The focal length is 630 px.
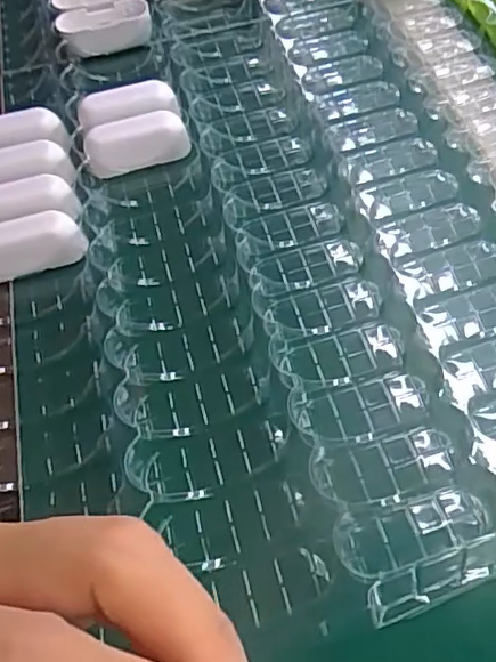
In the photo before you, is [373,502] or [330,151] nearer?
[373,502]

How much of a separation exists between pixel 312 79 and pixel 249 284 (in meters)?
0.186

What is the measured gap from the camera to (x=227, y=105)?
1.429 ft

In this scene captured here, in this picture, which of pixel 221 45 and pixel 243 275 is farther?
pixel 221 45

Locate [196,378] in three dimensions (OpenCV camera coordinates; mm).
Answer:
(-25, 24, 334)

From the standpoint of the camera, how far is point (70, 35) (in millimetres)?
456

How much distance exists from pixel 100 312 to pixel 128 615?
211 mm

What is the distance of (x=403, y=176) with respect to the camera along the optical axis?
385 mm

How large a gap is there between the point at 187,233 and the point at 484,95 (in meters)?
0.223

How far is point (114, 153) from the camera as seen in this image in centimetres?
40.7

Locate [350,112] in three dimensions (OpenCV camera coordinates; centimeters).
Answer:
(7.1, -15.0, 42.3)

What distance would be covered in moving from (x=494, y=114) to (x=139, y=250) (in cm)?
24.7

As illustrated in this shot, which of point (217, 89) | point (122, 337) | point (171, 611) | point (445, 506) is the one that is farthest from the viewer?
point (217, 89)

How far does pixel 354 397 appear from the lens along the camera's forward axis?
0.317 meters

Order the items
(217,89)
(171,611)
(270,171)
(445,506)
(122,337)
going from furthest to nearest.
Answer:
1. (217,89)
2. (270,171)
3. (122,337)
4. (445,506)
5. (171,611)

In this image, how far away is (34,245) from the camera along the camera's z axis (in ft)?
1.205

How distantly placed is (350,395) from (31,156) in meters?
0.244

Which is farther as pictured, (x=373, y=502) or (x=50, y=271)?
(x=50, y=271)

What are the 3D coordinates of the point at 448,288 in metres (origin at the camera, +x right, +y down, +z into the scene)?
(0.111, -0.024, 0.340)

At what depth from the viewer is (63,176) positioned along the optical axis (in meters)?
0.394

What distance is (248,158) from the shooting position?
1.350 ft

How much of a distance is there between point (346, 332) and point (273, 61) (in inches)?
9.24

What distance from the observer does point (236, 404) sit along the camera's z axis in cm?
32.6
